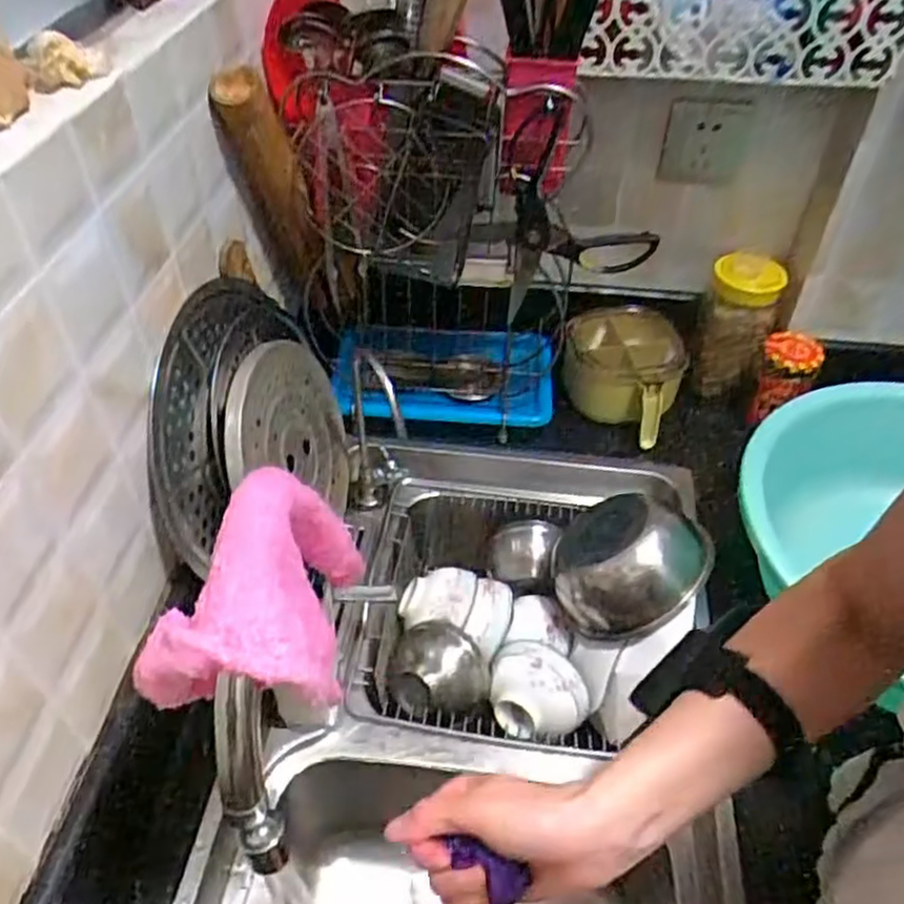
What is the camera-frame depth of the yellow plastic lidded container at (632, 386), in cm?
93.0
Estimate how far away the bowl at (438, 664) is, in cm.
77.1
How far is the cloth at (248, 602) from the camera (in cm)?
41.1
